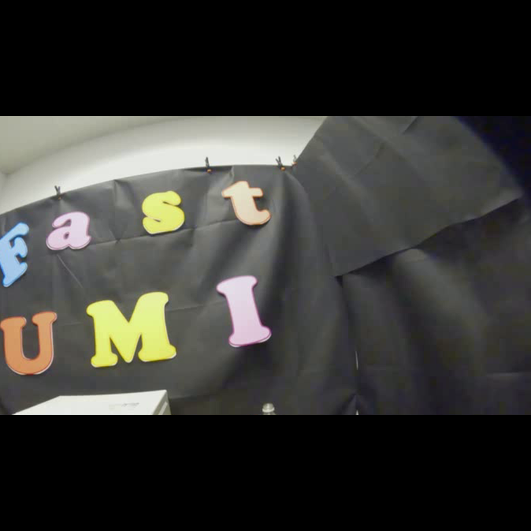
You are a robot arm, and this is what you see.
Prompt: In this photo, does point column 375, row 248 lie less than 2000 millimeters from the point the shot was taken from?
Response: yep

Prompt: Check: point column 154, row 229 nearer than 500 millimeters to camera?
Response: nope

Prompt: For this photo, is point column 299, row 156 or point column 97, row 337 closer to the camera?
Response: point column 97, row 337

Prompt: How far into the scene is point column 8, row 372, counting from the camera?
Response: 510 millimeters

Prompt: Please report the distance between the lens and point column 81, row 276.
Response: 828 millimeters

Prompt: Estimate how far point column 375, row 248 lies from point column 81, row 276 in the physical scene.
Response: 1138 millimeters

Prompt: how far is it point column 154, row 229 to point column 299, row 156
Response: 846 millimeters

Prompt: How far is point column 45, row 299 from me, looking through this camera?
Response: 729 millimeters

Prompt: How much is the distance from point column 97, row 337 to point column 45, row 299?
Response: 307 millimeters

